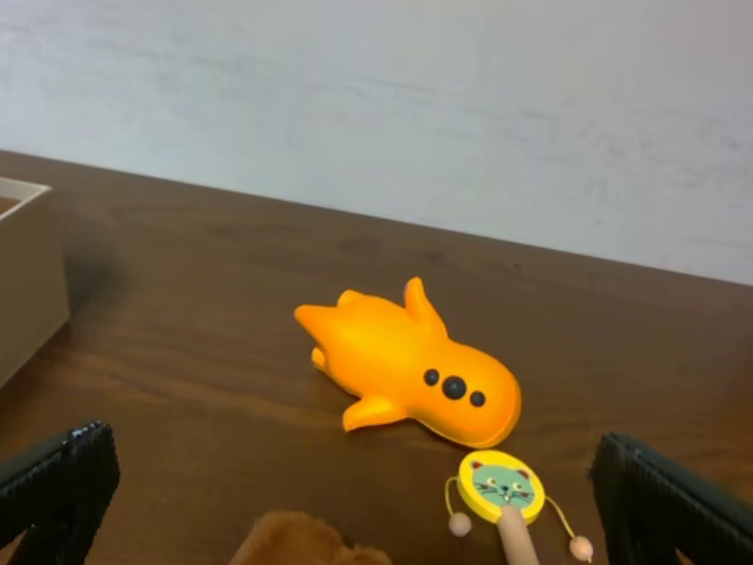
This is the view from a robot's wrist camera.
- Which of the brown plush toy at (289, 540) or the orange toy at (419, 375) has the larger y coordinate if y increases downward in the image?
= the brown plush toy
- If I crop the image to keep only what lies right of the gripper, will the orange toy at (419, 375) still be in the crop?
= yes
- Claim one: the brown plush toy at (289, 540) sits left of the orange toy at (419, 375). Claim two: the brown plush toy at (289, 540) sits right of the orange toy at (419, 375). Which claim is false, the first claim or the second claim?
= the second claim
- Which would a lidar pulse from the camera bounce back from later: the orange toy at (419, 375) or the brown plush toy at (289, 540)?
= the orange toy
